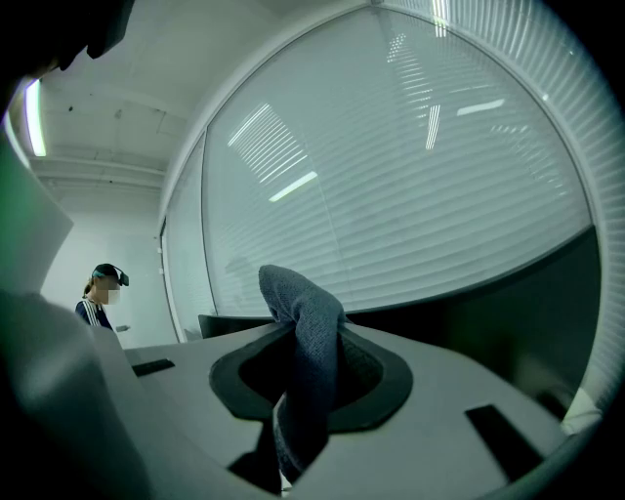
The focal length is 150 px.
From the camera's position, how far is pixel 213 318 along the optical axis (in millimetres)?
223

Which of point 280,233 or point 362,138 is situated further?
point 280,233

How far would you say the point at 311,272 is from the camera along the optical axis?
13.70 inches

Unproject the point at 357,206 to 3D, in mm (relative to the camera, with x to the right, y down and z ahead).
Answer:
(89, -88, 288)

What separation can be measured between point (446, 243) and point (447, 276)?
0.06 meters

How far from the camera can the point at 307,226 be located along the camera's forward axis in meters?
0.35

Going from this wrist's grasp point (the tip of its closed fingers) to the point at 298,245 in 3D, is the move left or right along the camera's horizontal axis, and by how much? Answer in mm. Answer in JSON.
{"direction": "left", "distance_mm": 33}

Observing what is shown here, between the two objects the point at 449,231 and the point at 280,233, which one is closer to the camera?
the point at 449,231

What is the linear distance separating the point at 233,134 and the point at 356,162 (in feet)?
2.18

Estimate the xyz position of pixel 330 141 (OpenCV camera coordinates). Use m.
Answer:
(0.040, -0.264, 0.311)

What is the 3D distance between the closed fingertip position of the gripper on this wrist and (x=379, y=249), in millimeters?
216

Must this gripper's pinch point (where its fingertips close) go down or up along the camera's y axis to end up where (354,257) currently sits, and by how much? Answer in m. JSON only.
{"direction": "up", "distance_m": 0.037}

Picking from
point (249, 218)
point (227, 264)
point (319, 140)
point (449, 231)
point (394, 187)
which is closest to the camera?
point (449, 231)

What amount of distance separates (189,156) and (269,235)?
4.322ft

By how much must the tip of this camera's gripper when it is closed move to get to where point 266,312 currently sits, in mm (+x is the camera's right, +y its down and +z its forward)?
(-147, 151, 334)

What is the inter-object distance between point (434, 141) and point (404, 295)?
305 millimetres

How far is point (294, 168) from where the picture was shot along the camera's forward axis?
36.8 cm

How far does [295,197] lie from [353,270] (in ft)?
0.76

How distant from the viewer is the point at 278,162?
0.40 m

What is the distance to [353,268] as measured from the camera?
0.971 feet

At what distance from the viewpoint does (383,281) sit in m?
0.26

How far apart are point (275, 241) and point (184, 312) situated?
1355 mm

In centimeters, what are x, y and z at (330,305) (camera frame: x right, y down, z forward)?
(1.1, 3.8, 9.7)

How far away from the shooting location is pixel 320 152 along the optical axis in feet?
1.07

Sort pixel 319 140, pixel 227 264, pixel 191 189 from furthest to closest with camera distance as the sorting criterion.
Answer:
pixel 191 189 > pixel 227 264 > pixel 319 140

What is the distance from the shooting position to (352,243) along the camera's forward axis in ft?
0.97

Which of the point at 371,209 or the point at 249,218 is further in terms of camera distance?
the point at 249,218
